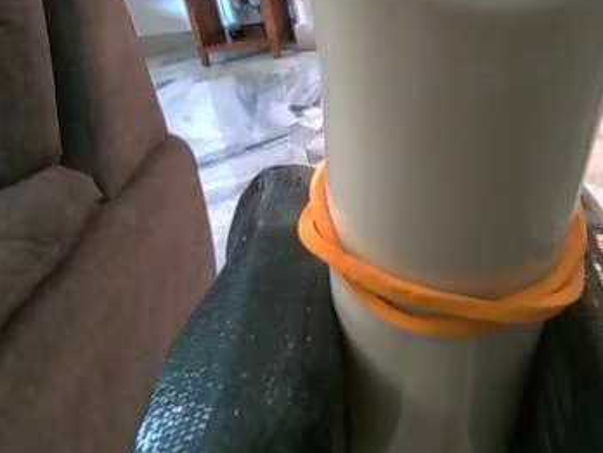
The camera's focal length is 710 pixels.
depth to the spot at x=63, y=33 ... 34.0 in
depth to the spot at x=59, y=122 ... 34.6 in
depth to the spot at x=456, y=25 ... 2.6 in
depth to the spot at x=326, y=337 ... 2.6 in
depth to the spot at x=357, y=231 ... 2.4 in
